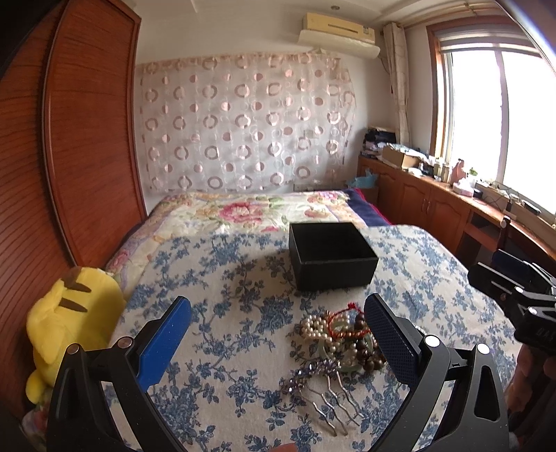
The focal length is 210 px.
**Question:** What's the distance to point (x=407, y=138) from the camera position? Measure in m. Number only.
**Answer:** 1.78

**Question:** Guess how far the hair comb seen at (x=314, y=368) is from the lens. Measure in m. Number only.
**Answer:** 0.21

**Question:** How far does point (x=231, y=301) lie from the point of view of this shot? Measure in m. Number only.
**Answer:** 0.31

